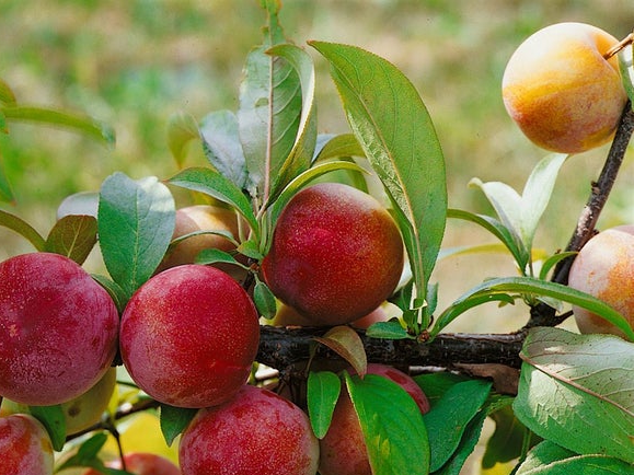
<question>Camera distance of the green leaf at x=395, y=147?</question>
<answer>Approx. 43.6 centimetres</answer>
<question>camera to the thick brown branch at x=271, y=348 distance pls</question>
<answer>Approx. 46.1 centimetres</answer>
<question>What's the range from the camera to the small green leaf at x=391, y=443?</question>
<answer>Approx. 43.0 centimetres</answer>
